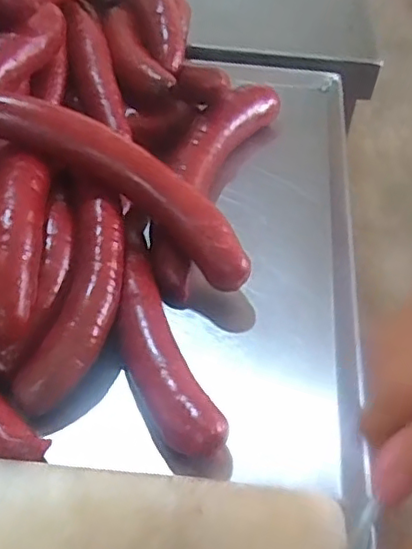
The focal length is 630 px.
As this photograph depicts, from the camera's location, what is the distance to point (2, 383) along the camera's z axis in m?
0.42

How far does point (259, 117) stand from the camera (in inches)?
25.47

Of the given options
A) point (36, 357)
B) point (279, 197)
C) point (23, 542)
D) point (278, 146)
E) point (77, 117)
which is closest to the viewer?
point (23, 542)

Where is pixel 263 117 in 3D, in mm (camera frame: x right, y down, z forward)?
(59, -162, 652)

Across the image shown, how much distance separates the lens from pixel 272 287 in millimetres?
519

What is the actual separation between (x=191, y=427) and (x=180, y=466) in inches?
1.28

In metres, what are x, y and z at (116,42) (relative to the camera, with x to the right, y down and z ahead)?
(-0.089, -0.230, 0.627)

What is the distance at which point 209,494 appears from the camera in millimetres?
368

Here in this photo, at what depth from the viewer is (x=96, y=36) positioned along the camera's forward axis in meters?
0.62

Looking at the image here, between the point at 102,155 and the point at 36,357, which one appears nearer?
the point at 36,357

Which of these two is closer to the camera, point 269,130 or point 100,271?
point 100,271

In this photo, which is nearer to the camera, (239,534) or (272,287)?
(239,534)

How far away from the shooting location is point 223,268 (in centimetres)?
47.4

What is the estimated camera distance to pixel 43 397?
412mm

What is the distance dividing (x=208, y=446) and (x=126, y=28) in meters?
0.44

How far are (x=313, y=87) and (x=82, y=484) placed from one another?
0.54m

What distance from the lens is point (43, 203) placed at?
44.7cm

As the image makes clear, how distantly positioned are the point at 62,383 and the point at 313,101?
472mm

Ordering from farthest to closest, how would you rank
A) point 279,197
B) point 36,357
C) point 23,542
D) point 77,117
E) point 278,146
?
point 278,146 → point 279,197 → point 77,117 → point 36,357 → point 23,542

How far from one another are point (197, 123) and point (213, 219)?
159 mm

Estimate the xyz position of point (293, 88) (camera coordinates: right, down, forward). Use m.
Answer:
(0.100, -0.214, 0.730)

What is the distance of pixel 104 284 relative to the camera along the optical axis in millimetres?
443

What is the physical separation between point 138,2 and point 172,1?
36mm
